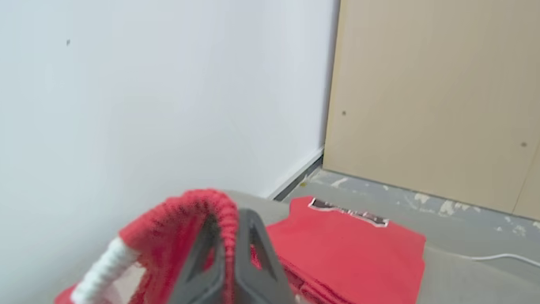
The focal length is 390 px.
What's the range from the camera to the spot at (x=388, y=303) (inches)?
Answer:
11.9
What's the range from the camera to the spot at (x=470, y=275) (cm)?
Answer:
39.6
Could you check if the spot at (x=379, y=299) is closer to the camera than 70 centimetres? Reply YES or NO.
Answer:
YES.
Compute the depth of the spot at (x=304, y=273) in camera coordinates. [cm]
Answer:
30.2
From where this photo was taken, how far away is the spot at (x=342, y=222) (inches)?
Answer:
15.3
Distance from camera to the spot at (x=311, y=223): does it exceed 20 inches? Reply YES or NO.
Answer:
NO.
